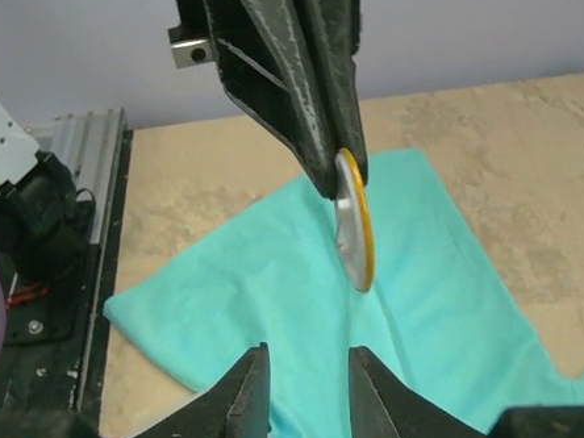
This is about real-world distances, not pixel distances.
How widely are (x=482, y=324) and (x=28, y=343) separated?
0.451 metres

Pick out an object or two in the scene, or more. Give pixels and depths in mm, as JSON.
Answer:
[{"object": "brooch", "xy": [354, 221], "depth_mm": 160}, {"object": "shirt", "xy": [316, 284], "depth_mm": 605}]

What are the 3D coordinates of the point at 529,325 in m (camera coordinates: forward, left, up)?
(0.546, -0.231, -0.104)

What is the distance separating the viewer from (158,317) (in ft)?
1.951

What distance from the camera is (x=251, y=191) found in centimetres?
72.1

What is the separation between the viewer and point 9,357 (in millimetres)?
574

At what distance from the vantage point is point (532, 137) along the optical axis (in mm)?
755

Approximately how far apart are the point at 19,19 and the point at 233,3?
25.85 inches

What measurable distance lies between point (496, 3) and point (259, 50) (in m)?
0.705

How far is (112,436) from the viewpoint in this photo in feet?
1.686

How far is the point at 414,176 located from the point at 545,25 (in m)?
0.340

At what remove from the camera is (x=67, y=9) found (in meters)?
0.743

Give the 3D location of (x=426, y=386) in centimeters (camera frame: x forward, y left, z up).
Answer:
(51.6, -12.3, -15.2)

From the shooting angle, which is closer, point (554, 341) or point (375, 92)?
point (554, 341)

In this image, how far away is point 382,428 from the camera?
3.32 inches

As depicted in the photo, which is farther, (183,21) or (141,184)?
(141,184)

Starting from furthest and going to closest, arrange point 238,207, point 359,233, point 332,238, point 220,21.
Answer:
point 238,207 → point 332,238 → point 220,21 → point 359,233

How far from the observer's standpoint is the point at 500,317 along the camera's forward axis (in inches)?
21.97
